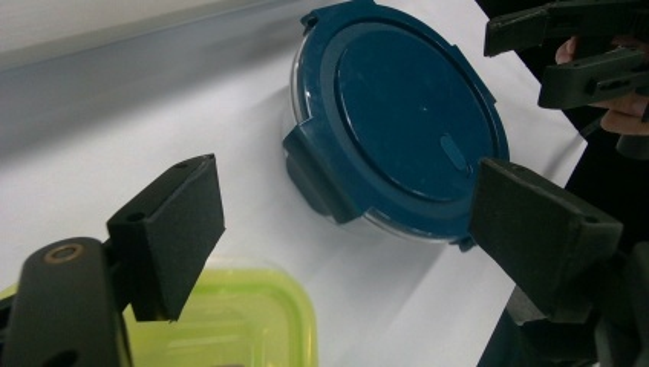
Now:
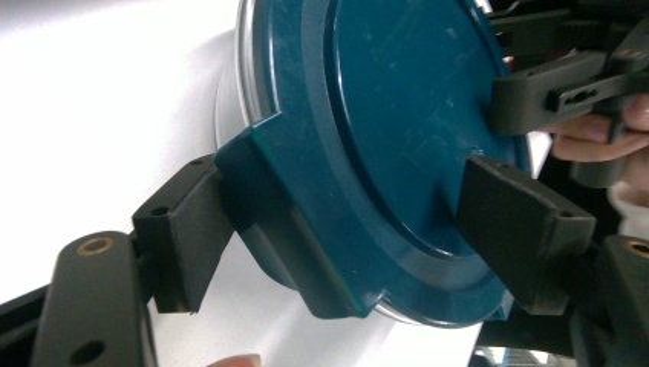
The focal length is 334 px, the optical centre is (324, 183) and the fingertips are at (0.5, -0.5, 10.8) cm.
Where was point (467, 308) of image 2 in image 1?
[439, 227]
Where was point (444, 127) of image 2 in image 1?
[418, 123]
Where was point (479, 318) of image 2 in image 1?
[450, 236]
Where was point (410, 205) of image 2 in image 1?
[393, 166]
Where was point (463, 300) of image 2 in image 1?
[435, 223]
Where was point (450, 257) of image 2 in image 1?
[424, 197]
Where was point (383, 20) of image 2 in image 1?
[369, 68]
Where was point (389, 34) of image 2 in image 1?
[374, 73]
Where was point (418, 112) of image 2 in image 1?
[397, 115]
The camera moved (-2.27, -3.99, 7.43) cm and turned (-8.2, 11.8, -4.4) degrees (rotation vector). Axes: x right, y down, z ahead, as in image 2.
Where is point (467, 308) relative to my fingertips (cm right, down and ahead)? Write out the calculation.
Same point in image 1: (439, 227)
Lens distortion: small
Corrected for the turn = (439, 227) rotated by (8.2, -11.8, 4.4) degrees = (364, 184)
Disparity in y = 184 - 308 = -124 px
Pixels from centre = 184 - 183 = 1 px
Depth = (focal length * move down - pixels from centre * move ahead) / disparity = (334 * (-3.99) - 1 * 7.43) / (-124) = (-1332.66 - 7.43) / (-124) = -1340.09 / (-124) = 10.8 cm
Right of the camera = (x - centre x) * depth / focal length = (467 - 324) * 10.8 / 334 = 4.6 cm
Down from the camera = (y - centre y) * depth / focal length = (308 - 183) * 10.8 / 334 = 4.0 cm
Offset = (right, down, depth) - fingertips = (4.6, 4.0, 10.8) - (0.5, -0.5, 10.8) = (4.1, 4.5, 0.0) cm
Would closing now pinch that exact spot? no
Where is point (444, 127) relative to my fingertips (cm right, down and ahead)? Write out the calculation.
Same point in image 1: (418, 123)
Lens distortion: small
Corrected for the turn = (418, 123) rotated by (8.2, -11.8, 4.4) degrees = (355, 80)
Disparity in x = 355 - 444 = -89 px
Pixels from centre = 355 - 324 = 31 px
Depth = (focal length * move right - pixels from centre * move ahead) / disparity = (334 * (-2.27) - 31 * 7.43) / (-89) = (-758.18 - 230.33) / (-89) = -988.51 / (-89) = 11.1 cm
Right of the camera = (x - centre x) * depth / focal length = (444 - 324) * 11.1 / 334 = 4.0 cm
Down from the camera = (y - centre y) * depth / focal length = (127 - 183) * 11.1 / 334 = -1.9 cm
Offset = (right, down, depth) - fingertips = (4.0, -1.9, 11.1) - (0.5, -0.5, 10.8) = (3.5, -1.4, 0.3) cm
Would closing now pinch that exact spot? maybe
